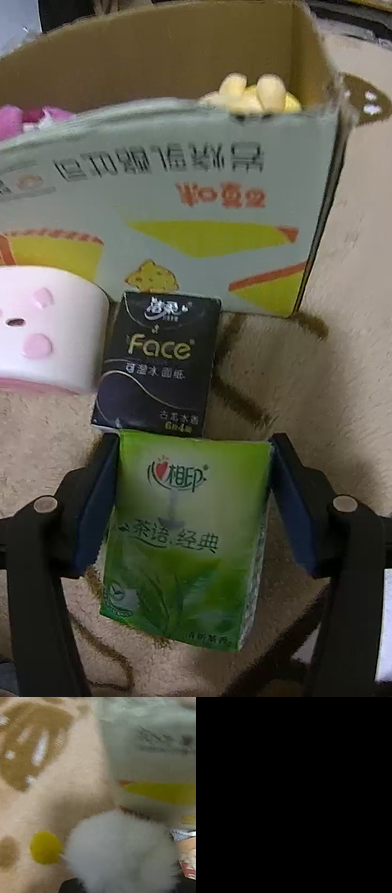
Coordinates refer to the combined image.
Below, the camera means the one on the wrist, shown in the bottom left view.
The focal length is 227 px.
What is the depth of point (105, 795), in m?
0.160
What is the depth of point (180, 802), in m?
0.104
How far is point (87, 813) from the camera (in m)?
0.155
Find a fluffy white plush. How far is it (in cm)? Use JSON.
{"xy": [121, 868], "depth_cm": 9.4}
